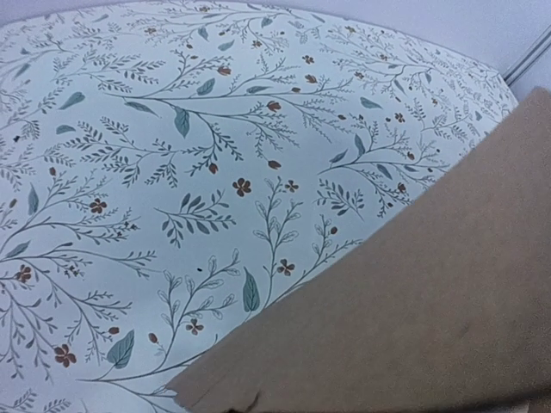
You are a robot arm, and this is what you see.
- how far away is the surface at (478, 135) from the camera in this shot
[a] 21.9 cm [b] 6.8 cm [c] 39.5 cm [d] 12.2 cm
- [c] 39.5 cm
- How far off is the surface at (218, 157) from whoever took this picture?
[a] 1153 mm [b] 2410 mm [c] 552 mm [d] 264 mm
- [d] 264 mm
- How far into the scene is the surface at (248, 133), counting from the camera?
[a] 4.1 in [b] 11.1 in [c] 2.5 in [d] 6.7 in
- [b] 11.1 in
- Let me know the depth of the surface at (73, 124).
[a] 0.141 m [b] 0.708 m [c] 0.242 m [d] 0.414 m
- [c] 0.242 m
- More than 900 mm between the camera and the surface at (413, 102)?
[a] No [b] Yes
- [a] No
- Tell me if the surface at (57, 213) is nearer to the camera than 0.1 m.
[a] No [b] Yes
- [a] No
